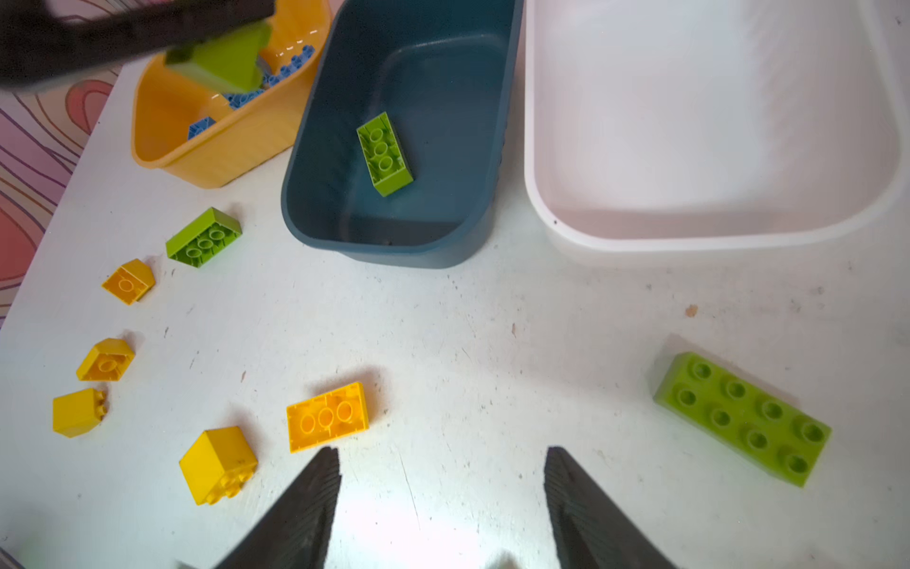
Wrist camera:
If I push the green lego near 743,418 from its right side, will it move toward the centre or away from the centre of the photo?
Toward the centre
To help someone find the green lego near 743,418, should I tell them to look left of the yellow lego near 327,416 in the image?
No
When painting this scene from back to front, would the yellow lego near 327,416 be painted before the green lego near 743,418?
Yes
